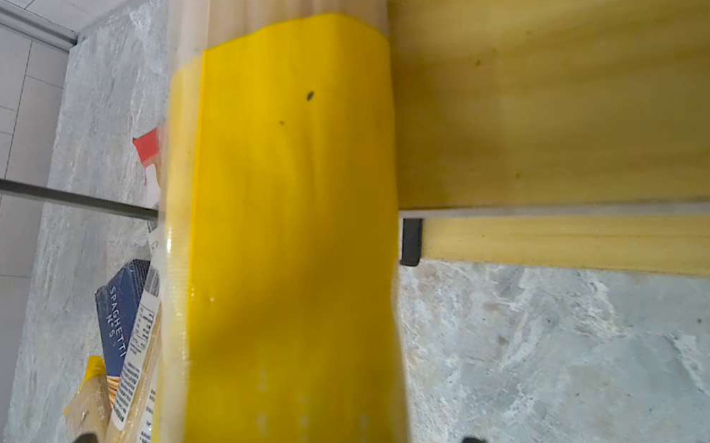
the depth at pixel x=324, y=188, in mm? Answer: The camera is 102 mm from pixel x=324, y=188.
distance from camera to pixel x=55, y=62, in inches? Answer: 29.5 in.
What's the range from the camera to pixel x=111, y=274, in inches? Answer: It's about 21.9 in away.
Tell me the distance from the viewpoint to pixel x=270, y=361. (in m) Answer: Close to 0.095 m.
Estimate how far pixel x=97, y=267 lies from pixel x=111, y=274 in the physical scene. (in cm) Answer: Estimated: 3.6 cm.
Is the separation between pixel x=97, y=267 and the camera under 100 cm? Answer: Yes.
